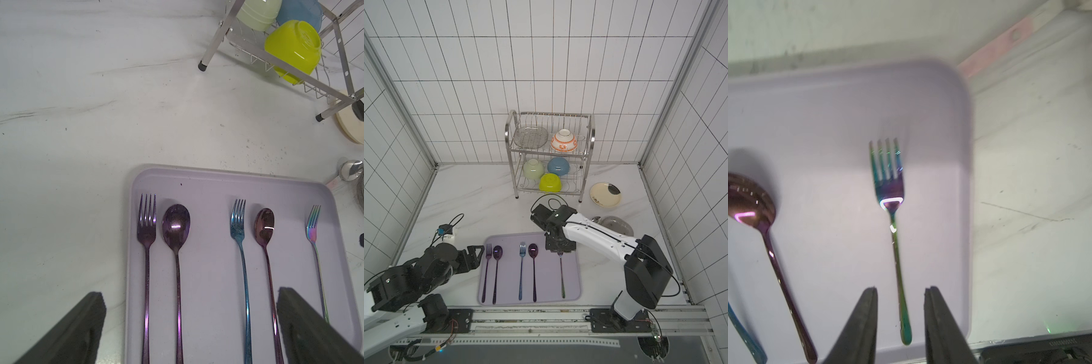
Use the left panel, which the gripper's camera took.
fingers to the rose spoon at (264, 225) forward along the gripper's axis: 19 cm
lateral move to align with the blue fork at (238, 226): 9 cm to the right
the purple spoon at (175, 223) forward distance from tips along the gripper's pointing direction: 15 cm
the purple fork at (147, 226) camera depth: 26 cm
